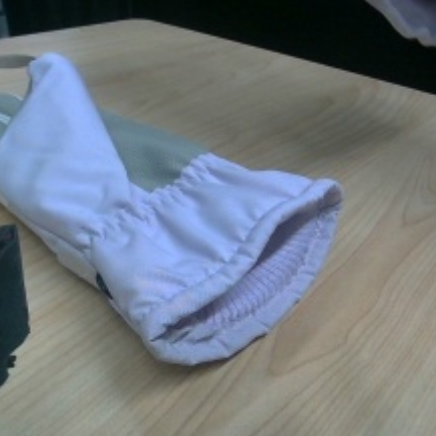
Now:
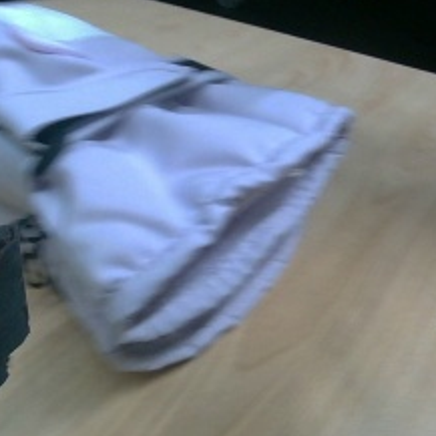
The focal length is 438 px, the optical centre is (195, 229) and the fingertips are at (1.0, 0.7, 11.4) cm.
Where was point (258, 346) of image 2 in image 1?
[287, 354]
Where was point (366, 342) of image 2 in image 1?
[392, 356]
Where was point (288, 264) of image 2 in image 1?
[317, 278]
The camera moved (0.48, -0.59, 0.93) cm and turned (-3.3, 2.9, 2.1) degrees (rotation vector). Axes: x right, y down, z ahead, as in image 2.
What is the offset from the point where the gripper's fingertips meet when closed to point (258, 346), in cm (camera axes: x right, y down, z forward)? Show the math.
Match in image 1: (287, 354)
Lens distortion: small
Without the rotation = (287, 354) rotated by (3.3, -2.9, -2.1) degrees = (267, 323)
Parallax in y = 323 - 346 = -23 px
Pixels from centre = 323 - 229 = 94 px
Depth = (focal length × move down - pixels from centre × move ahead) / parallax = (438 × (-0.59) - 94 × 0.93) / (-23) = (-258.42 - 87.42) / (-23) = -345.84 / (-23) = 15.0 cm
Right of the camera = (x - centre x) × depth / focal length = (258 - 195) × 15.0 / 438 = 2.2 cm
Down from the camera = (y - centre y) × depth / focal length = (346 - 229) × 15.0 / 438 = 4.0 cm
From the fingertips = (right, down, depth) - fingertips = (2.2, 4.0, 15.0) - (1.0, 0.7, 11.4) = (1.2, 3.3, 3.6) cm
Is that point where the fingertips would close? no
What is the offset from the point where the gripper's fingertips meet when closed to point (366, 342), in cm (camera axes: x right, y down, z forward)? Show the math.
Match in image 1: (392, 356)
Lens distortion: small
Without the rotation = (392, 356) rotated by (3.3, -2.9, -2.1) degrees = (367, 320)
Parallax in y = 320 - 342 = -22 px
Pixels from centre = 320 - 229 = 91 px
Depth = (focal length × move down - pixels from centre × move ahead) / parallax = (438 × (-0.59) - 91 × 0.93) / (-22) = (-258.42 - 84.63) / (-22) = -343.05 / (-22) = 15.6 cm
Right of the camera = (x - centre x) × depth / focal length = (366 - 195) × 15.6 / 438 = 6.1 cm
Down from the camera = (y - centre y) × depth / focal length = (342 - 229) × 15.6 / 438 = 4.0 cm
From the fingertips = (right, down, depth) - fingertips = (6.1, 4.0, 15.6) - (1.0, 0.7, 11.4) = (5.1, 3.3, 4.2) cm
Is that point where the fingertips would close? no
